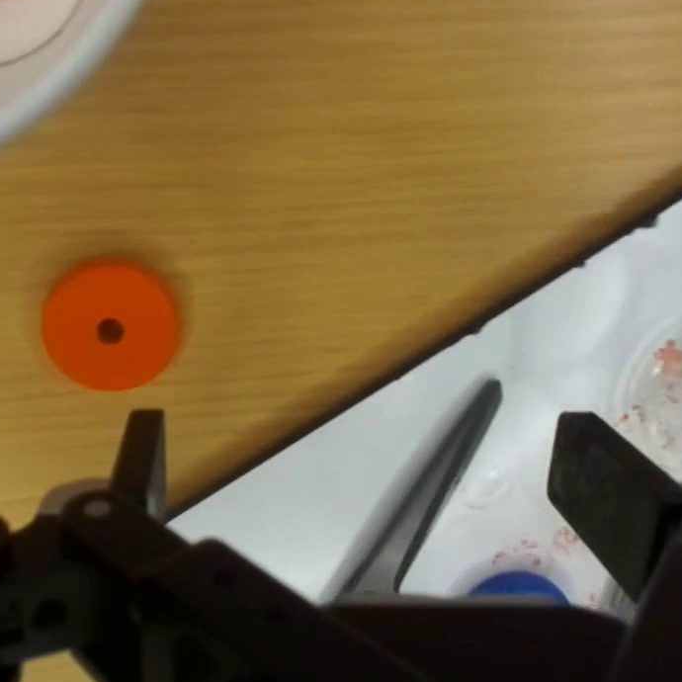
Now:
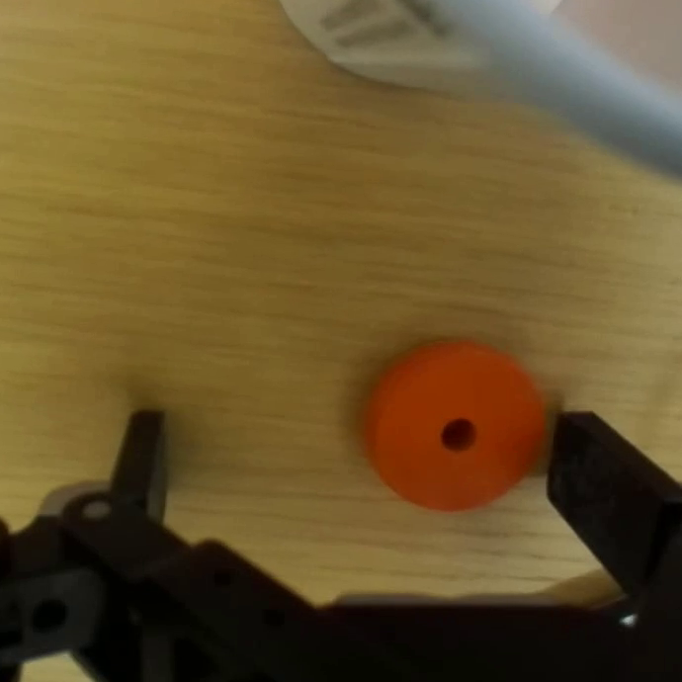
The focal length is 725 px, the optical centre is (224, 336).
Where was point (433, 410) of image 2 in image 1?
[87, 315]
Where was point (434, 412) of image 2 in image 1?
[88, 317]
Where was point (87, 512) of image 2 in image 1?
on the gripper
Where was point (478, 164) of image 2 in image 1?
[80, 117]
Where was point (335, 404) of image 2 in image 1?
[23, 324]
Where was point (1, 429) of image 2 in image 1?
out of view
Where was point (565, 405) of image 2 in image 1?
[206, 294]
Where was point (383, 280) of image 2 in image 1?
[32, 220]
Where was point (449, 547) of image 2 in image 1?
hidden
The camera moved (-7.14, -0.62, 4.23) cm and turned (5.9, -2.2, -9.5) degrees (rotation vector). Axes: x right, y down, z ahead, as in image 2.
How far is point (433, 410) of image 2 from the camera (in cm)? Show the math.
In image 1: (87, 315)
Lens distortion: small
Corrected for the turn = (87, 315) rotated by (-5.9, 2.2, 9.5) degrees = (115, 369)
Shift in x = 115 - 433 = -318 px
Pixels from centre = 115 - 224 = -109 px
Depth = (focal length × move right - pixels from centre × move ahead) / shift = (725 × (-7.14) - (-109) × 4.23) / (-318) = (-5176.5 - (-461.07)) / (-318) = -4715.43 / (-318) = 14.8 cm
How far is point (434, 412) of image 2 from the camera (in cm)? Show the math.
In image 1: (88, 317)
Lens distortion: small
Corrected for the turn = (88, 317) rotated by (-5.9, 2.2, 9.5) degrees = (115, 372)
Shift in x = 115 - 434 = -319 px
Pixels from centre = 115 - 224 = -109 px
Depth = (focal length × move right - pixels from centre × move ahead) / shift = (725 × (-7.14) - (-109) × 4.23) / (-319) = (-5176.5 - (-461.07)) / (-319) = -4715.43 / (-319) = 14.8 cm
